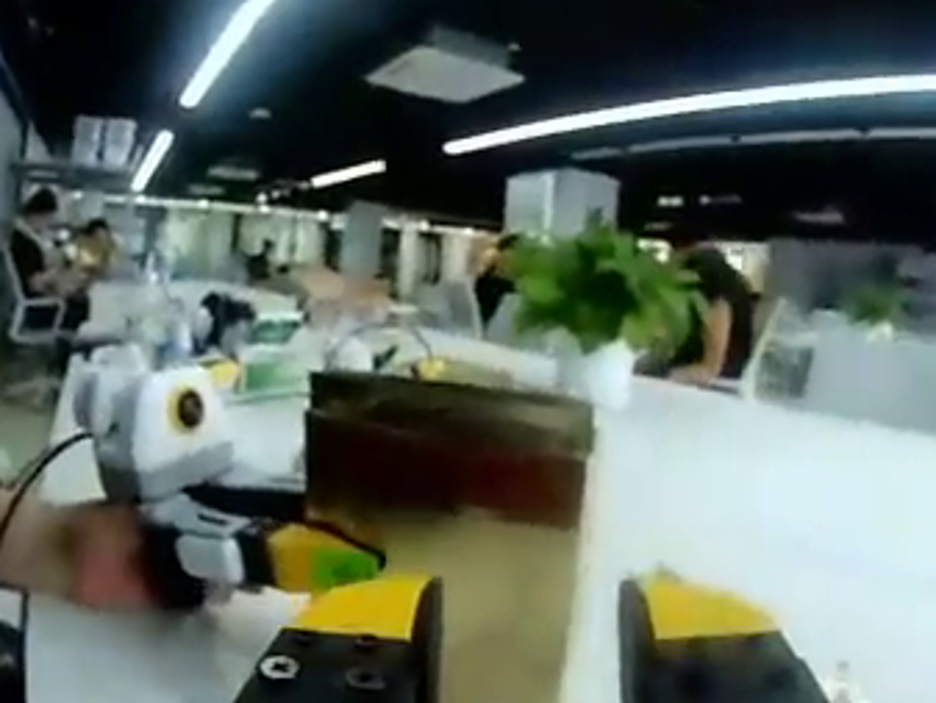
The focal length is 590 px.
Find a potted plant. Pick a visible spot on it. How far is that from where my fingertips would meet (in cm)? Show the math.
Where the fingertips would meet: at (570, 555), depth ≈ 12.8 cm
Potted plant: at (595, 287), depth ≈ 96.1 cm
Forward = object depth - fingertip depth = 96.1 - 12.8 = 83.3 cm
Right of the fingertips ≈ 11.0 cm
Down from the fingertips ≈ -10.1 cm
Straight-line distance = √(forward² + right² + down²) = √(83.3² + 11.0² + (-10.1)²) = 84.6 cm
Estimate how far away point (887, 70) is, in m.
3.221
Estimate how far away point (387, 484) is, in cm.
23.1
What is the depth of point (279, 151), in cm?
530.5
